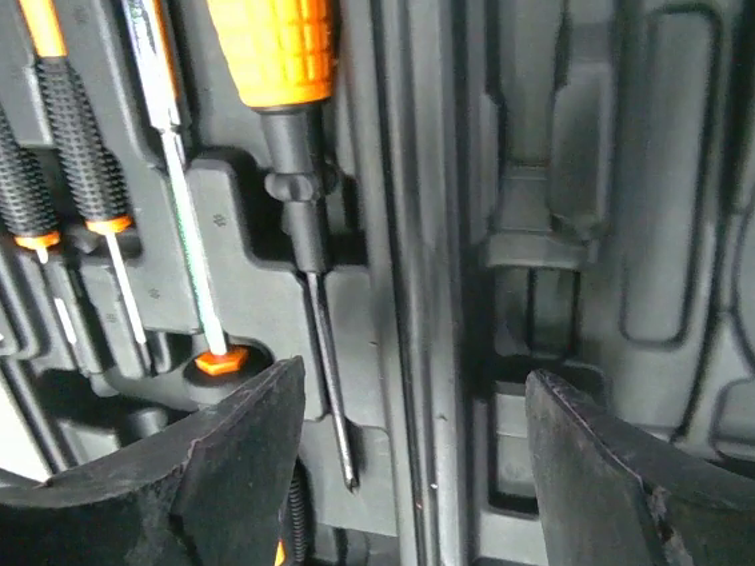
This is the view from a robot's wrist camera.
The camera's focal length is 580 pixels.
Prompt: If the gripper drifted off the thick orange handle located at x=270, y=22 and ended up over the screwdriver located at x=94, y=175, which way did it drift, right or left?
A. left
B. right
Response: A. left

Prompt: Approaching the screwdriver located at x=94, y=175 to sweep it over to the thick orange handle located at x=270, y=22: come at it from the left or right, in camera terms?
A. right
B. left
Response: B. left

